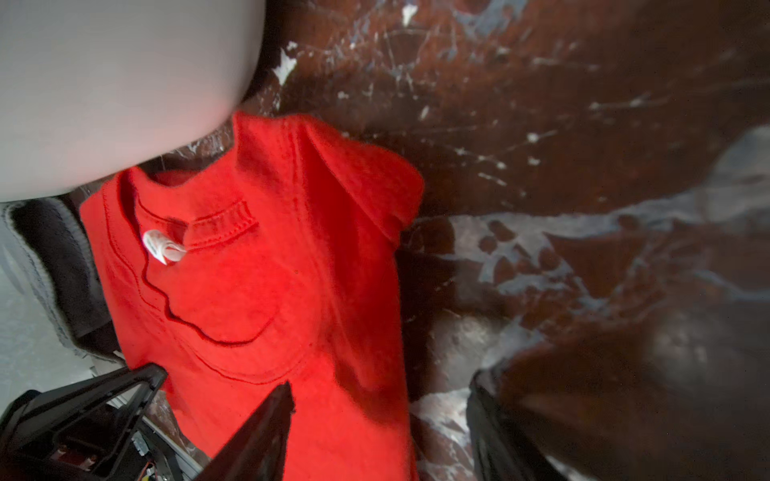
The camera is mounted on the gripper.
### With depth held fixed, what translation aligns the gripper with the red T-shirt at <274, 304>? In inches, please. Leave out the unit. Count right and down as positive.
(-1.8, -0.3)

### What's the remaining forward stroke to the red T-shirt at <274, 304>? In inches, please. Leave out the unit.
1.5

